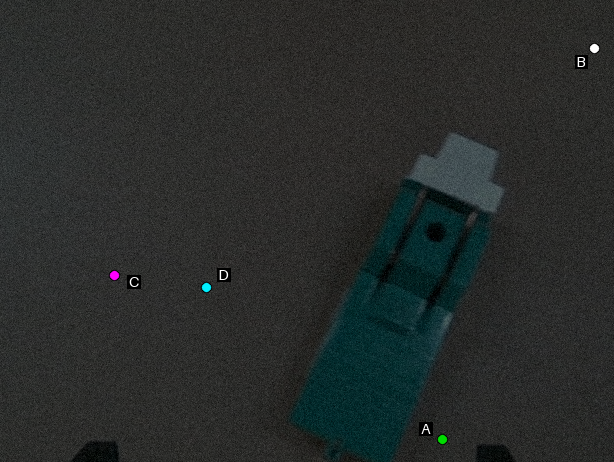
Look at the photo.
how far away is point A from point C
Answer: 16.5 centimetres
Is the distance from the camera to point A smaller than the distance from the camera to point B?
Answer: yes
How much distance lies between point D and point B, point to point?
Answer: 24.8 centimetres
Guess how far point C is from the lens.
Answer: 28.0 centimetres
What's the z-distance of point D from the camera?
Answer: 27.9 centimetres
